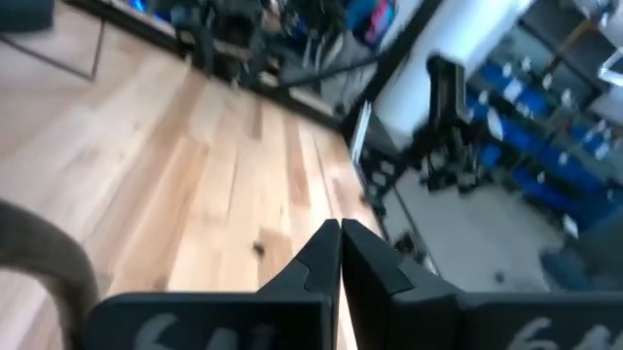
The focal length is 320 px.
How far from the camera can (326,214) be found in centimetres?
52.1

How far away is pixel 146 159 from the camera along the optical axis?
15.63 inches

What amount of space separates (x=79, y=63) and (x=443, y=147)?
82.8 cm

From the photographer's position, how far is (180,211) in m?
0.362

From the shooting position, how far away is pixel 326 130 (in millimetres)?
830

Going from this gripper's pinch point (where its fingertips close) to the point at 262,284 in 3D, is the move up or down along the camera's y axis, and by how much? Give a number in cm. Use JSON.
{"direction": "down", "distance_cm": 9.7}

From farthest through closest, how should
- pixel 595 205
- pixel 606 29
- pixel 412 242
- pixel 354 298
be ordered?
pixel 595 205, pixel 606 29, pixel 412 242, pixel 354 298

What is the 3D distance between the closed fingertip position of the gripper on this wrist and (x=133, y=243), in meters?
0.267

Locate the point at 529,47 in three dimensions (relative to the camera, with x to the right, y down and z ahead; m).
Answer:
(2.507, -1.528, 3.626)

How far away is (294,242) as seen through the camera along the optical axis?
42.6 cm

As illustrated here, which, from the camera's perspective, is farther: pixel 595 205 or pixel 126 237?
pixel 595 205

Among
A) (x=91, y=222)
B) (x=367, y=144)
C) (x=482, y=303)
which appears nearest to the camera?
(x=482, y=303)

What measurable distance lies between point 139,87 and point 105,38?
0.562 ft

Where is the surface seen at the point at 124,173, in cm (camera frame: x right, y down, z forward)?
(-21.9, -0.6, 36.1)

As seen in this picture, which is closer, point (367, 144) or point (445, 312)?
point (445, 312)

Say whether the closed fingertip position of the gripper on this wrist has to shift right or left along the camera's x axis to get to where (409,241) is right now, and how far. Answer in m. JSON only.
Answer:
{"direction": "right", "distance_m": 0.140}

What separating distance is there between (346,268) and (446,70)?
3.124ft

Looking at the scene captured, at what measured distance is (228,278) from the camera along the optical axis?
32.7 cm

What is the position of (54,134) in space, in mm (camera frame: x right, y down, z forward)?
(-291, -49, 351)

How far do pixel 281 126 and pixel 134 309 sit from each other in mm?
679

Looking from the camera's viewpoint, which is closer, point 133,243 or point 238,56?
point 133,243

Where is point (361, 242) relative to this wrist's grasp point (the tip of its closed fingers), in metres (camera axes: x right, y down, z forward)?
(0.002, -0.002, -0.027)

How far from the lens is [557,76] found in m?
3.670

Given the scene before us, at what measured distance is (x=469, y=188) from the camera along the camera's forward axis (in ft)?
2.899

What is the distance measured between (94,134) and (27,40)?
0.223 m

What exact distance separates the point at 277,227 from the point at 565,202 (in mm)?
5047

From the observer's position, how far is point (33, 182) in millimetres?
294
